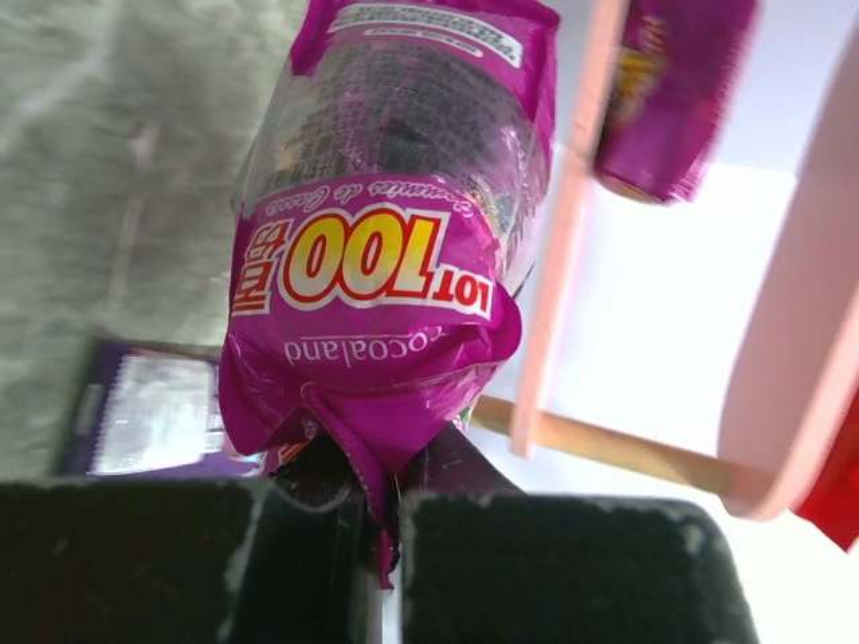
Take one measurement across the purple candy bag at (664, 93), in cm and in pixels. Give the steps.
Actual size ≈ 6.0 cm
Opposite edges: (615, 82), (726, 107)
Apparent size = √((726 - 615)² + (107 - 82)²) = 114 px
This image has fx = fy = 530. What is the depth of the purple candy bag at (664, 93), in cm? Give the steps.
Depth = focal length × actual size / apparent size = 530 × 6.0 / 114 = 27.9 cm
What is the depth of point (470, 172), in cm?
10.1
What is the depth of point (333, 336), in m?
0.09
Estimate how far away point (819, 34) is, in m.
0.49
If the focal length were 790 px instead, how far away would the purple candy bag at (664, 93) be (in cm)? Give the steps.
Depth = focal length × actual size / apparent size = 790 × 6.0 / 114 = 41.6 cm
